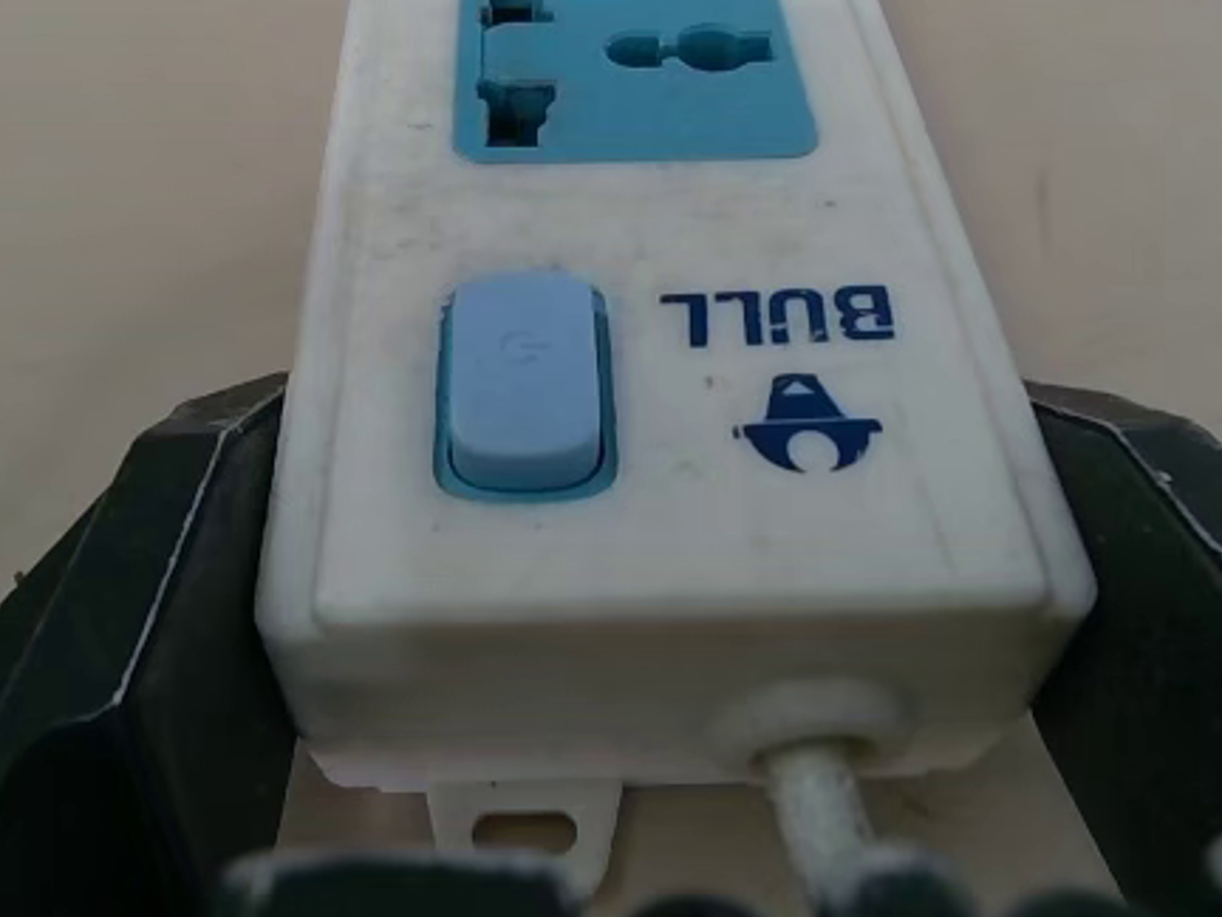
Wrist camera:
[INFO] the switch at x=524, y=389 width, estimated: 1.1 cm.
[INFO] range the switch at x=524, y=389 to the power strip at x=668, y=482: 1.2 cm.
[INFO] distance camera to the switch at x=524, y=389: 7.6 cm.
